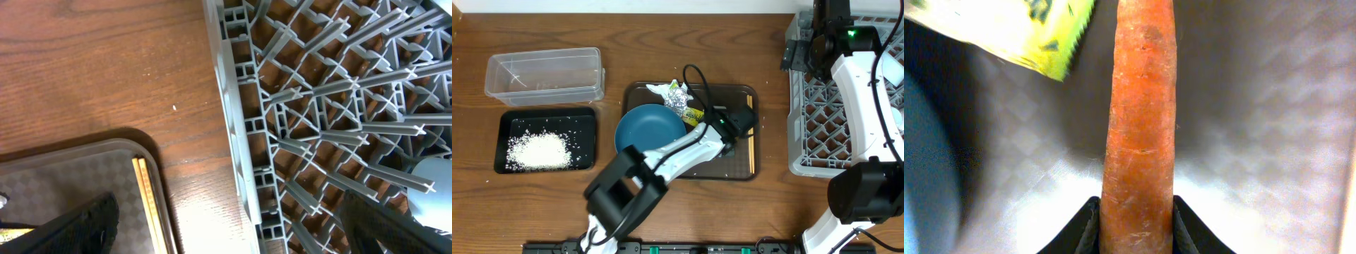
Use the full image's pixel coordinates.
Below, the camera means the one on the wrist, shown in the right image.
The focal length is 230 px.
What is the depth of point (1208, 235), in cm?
6.5
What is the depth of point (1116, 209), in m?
0.077
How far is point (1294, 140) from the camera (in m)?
0.111
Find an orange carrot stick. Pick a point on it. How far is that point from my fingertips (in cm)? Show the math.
Where the fingertips would meet: at (1129, 208), depth ≈ 9.5 cm
Orange carrot stick: at (1141, 106), depth ≈ 8.0 cm
Ahead = object depth − fingertip depth = 8.0 − 9.5 = -1.5 cm
Right of the fingertips ≈ 0.4 cm
Down from the fingertips ≈ -4.1 cm
Distance = √(ahead² + right² + down²) = √((-1.5)² + 0.4² + (-4.1)²) = 4.4 cm
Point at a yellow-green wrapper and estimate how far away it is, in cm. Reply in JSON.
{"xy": [1025, 28], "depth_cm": 9.8}
